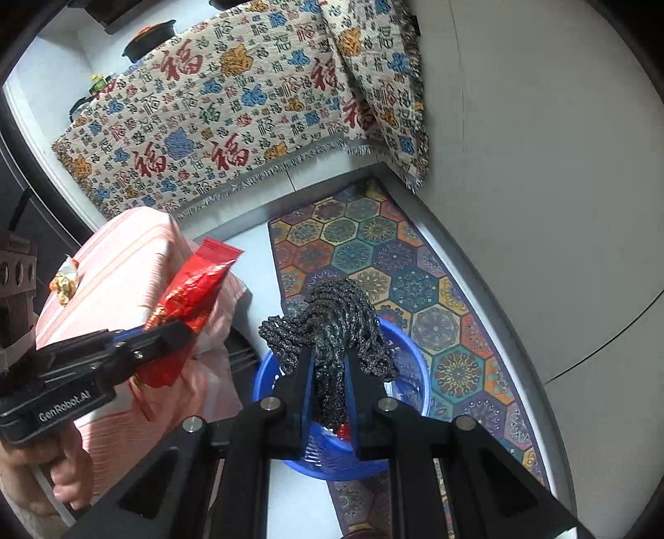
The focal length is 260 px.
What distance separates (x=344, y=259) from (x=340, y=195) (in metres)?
0.338

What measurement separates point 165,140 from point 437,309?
91.3 cm

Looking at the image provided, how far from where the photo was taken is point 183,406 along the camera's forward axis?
0.886 feet

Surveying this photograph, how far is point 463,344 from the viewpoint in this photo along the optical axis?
1.755 ft

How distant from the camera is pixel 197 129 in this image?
579mm

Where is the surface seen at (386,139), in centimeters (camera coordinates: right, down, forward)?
(15.9, -40.2, 59.8)

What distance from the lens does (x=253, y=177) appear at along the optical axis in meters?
0.779

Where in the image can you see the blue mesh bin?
(409, 373)

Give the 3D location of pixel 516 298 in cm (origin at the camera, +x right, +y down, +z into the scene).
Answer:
(37.4, 2.1, 40.8)

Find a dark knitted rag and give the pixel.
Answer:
(333,327)

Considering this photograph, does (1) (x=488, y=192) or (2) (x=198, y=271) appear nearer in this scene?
(2) (x=198, y=271)

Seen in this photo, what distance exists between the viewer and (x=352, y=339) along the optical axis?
12.9cm

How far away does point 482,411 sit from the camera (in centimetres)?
43.6

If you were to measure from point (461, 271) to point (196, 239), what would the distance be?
3.091 ft

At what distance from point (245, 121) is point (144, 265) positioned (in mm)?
591

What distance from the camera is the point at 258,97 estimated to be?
568 mm

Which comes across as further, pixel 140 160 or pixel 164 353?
pixel 140 160

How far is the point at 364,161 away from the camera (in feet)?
2.836

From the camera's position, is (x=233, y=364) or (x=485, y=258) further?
(x=233, y=364)
